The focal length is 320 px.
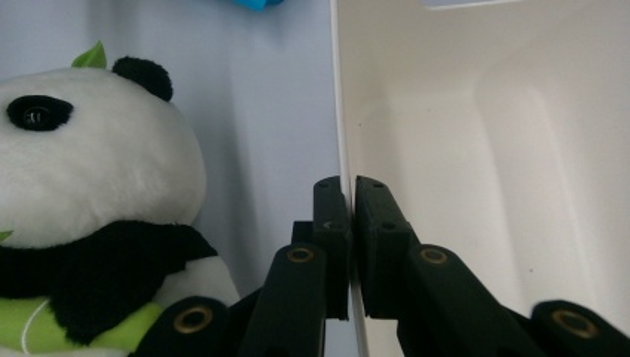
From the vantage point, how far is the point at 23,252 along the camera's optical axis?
0.447 feet

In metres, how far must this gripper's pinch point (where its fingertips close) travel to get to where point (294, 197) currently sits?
0.13

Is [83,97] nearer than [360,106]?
Yes

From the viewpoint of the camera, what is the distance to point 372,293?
0.258 feet

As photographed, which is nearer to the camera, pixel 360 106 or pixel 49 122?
pixel 49 122

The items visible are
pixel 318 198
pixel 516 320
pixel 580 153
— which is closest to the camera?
pixel 516 320

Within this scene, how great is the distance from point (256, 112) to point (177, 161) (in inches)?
3.84

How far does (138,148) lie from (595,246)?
286 millimetres

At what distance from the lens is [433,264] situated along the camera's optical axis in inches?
2.65

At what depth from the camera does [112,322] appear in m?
0.12

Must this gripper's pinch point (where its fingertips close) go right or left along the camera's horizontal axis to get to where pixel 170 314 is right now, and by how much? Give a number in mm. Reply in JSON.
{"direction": "left", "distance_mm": 34}

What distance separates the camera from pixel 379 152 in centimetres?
23.8

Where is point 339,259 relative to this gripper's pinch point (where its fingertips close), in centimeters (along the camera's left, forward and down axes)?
(0.3, -3.6, 1.3)

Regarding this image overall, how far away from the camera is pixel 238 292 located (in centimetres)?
22.9

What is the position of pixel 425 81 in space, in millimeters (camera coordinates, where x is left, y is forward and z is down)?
(-81, 236, -71)

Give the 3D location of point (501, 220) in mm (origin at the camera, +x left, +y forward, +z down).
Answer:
(-132, 227, 30)

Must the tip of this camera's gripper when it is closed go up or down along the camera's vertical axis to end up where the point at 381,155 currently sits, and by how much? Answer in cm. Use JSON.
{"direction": "up", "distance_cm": 2.3}

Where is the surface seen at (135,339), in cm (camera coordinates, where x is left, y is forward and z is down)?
(6.7, 12.0, 6.0)

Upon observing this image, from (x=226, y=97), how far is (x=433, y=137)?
16.2 cm

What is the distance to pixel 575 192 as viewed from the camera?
22.1 cm

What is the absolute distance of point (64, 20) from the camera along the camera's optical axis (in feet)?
0.89

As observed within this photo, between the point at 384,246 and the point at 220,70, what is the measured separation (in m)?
0.23

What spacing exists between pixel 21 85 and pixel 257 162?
13.8 cm

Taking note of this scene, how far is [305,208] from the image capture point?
0.24 metres

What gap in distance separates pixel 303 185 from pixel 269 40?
122 millimetres

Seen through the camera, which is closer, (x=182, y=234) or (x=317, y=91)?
(x=182, y=234)

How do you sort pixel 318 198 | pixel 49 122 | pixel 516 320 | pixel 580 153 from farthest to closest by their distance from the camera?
1. pixel 580 153
2. pixel 49 122
3. pixel 318 198
4. pixel 516 320
